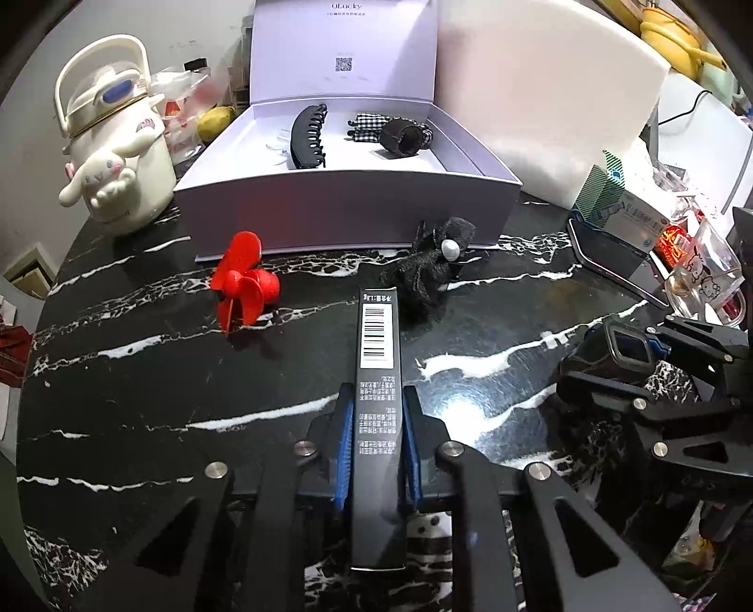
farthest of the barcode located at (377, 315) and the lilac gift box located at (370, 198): lilac gift box
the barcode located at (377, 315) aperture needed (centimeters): 1.3
